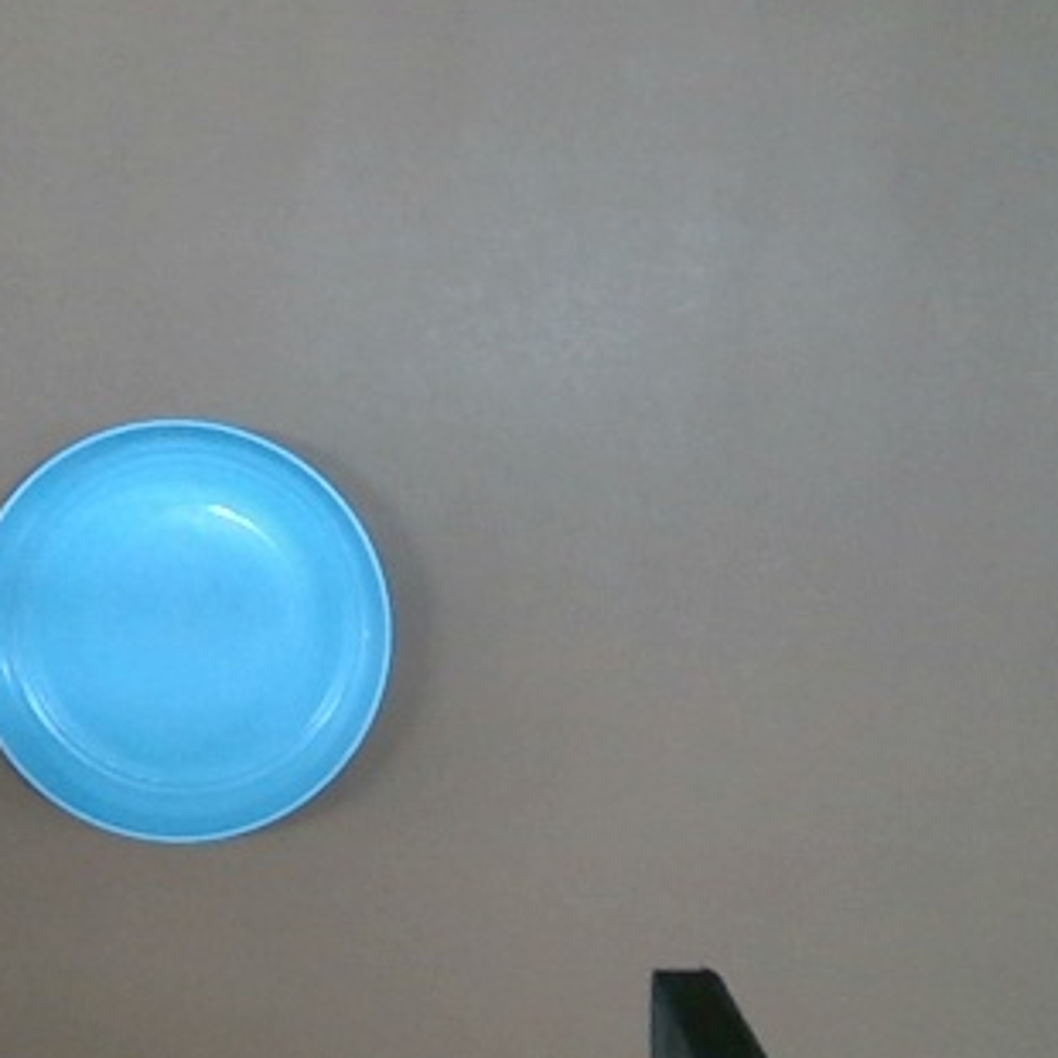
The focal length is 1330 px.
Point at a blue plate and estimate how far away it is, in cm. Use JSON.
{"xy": [172, 633], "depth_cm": 63.1}
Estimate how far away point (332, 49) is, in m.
0.62
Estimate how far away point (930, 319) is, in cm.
62.7
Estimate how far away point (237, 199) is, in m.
0.62
